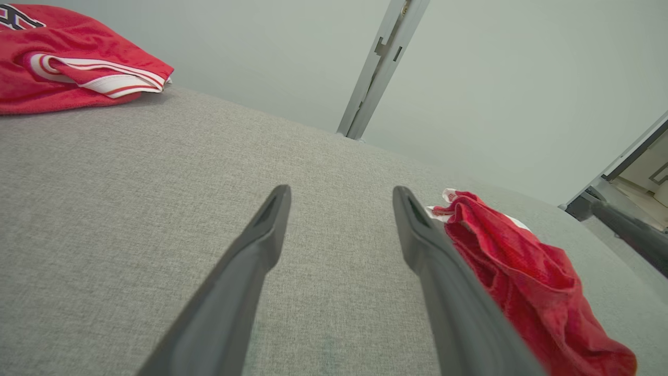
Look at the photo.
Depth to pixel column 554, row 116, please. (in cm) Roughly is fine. 76 centimeters
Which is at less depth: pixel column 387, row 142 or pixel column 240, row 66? Pixel column 240, row 66
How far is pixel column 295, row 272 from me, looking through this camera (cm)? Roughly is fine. 19 centimeters
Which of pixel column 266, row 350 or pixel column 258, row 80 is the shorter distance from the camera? Pixel column 266, row 350
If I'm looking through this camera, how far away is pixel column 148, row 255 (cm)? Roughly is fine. 16 centimeters
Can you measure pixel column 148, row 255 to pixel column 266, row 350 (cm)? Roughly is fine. 10 centimeters
